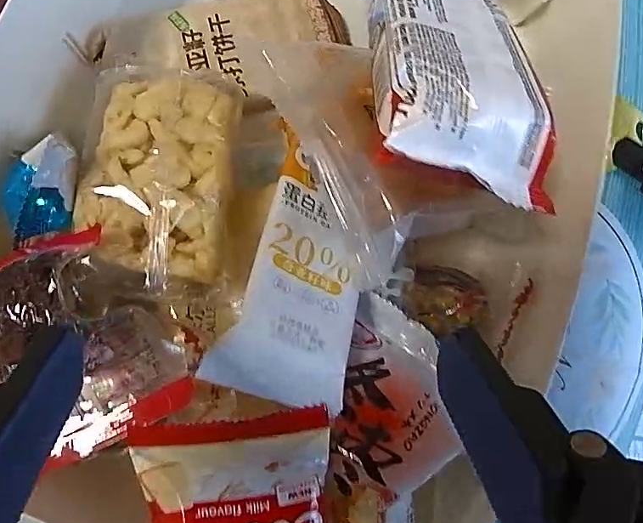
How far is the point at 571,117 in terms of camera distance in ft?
0.68

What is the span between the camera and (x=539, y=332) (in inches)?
7.51

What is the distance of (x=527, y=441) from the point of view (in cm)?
8.1

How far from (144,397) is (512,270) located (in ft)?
0.52

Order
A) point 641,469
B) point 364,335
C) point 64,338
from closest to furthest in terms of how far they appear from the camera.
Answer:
point 641,469 < point 64,338 < point 364,335

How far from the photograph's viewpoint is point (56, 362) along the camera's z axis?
0.10 metres

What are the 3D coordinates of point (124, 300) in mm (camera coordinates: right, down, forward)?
(-70, 15, 178)

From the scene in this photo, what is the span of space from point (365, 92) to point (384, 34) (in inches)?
0.91

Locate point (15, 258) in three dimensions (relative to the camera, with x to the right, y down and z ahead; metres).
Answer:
(-0.108, 0.001, 0.164)

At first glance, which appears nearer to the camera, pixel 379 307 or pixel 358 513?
pixel 358 513

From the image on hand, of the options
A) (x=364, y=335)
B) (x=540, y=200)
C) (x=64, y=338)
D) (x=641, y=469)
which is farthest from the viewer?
(x=364, y=335)

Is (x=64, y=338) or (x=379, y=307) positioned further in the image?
(x=379, y=307)

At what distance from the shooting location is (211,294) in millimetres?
184

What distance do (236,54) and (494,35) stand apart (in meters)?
0.12

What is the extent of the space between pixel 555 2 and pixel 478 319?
16.4 centimetres

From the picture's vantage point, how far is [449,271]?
0.776 feet

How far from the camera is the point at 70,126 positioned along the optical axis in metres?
0.22

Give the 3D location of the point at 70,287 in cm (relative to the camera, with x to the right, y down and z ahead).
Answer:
(-8.7, 1.1, 16.8)

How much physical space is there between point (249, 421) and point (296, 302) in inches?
1.71

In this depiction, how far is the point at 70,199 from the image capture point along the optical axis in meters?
0.18

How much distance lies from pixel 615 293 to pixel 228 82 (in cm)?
24.5

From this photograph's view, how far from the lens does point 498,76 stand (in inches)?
6.07

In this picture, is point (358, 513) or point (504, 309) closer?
point (358, 513)
